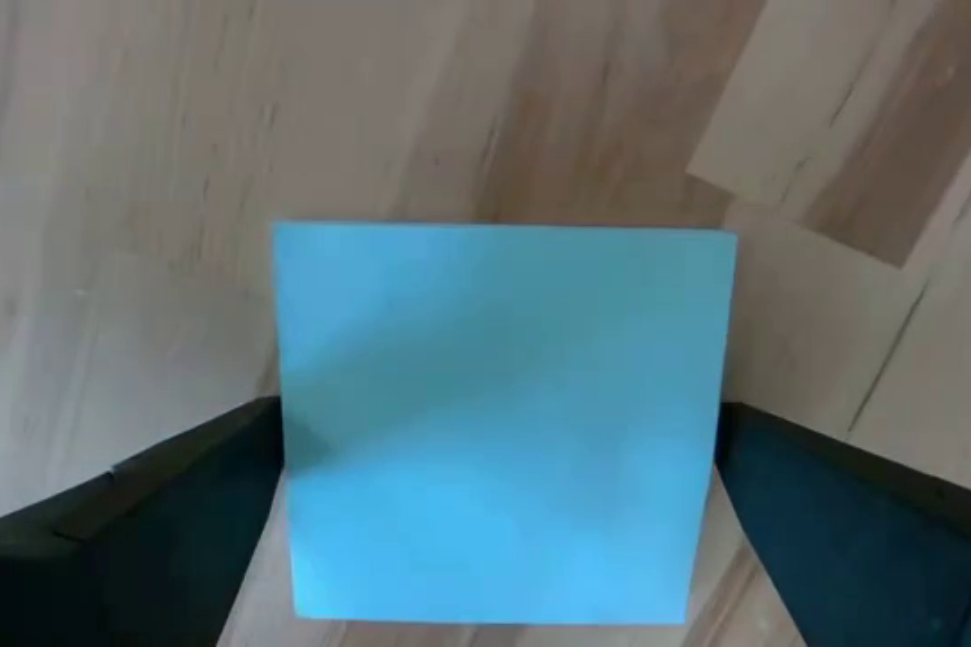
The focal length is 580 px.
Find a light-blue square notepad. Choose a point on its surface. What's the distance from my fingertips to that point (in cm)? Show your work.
Where the fingertips would meet: at (513, 430), depth: about 11.0 cm
Light-blue square notepad: at (502, 417), depth: about 9.8 cm
Ahead = object depth - fingertip depth = 9.8 - 11.0 = -1.2 cm
Right of the fingertips: about -0.3 cm
Down from the fingertips: about -0.4 cm
Total distance = sqrt(ahead^2 + right^2 + down^2) = sqrt((-1.2)^2 + (-0.3)^2 + (-0.4)^2) = 1.3 cm
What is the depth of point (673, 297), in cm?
9.3
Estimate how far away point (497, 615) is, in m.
0.11
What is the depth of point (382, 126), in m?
0.09
